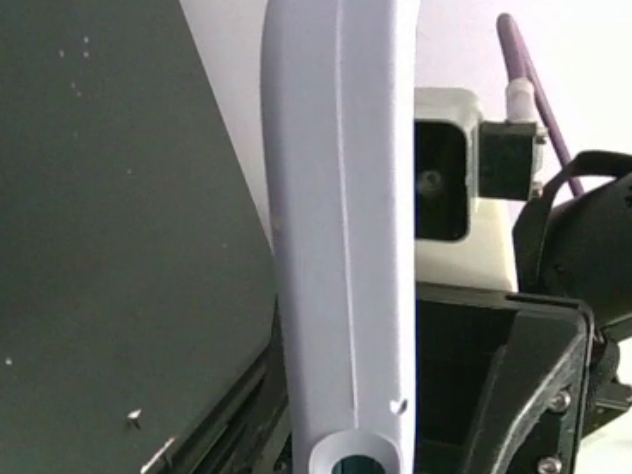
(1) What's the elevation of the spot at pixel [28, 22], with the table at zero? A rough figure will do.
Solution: 0 mm
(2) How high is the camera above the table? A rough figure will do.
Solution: 224 mm
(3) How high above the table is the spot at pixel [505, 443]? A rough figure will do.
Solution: 211 mm
